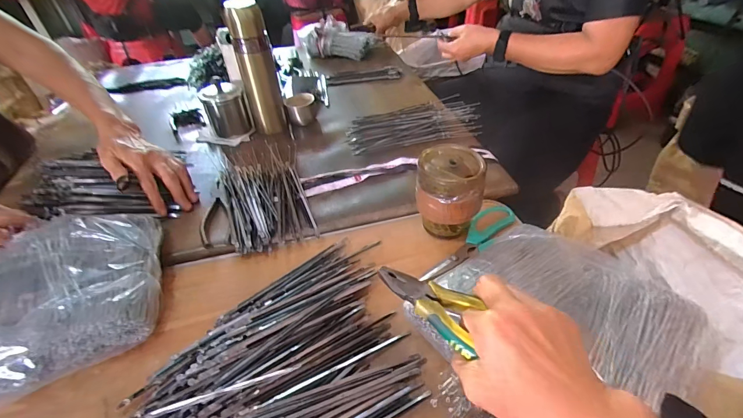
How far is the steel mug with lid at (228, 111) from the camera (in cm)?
71.9
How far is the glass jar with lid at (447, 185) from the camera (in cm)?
47.7
